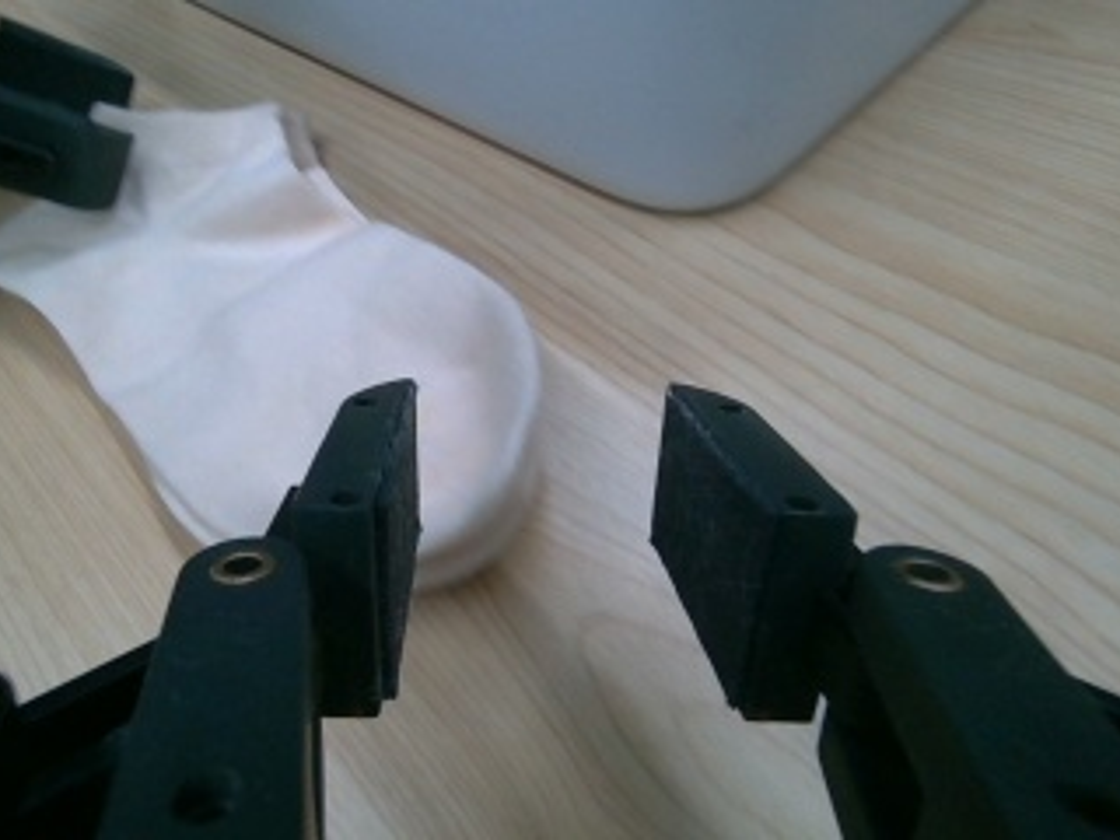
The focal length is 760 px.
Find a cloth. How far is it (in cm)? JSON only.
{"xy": [239, 302], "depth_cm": 18.6}
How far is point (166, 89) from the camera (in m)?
0.273
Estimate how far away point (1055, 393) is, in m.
0.149
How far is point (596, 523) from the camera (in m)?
0.147
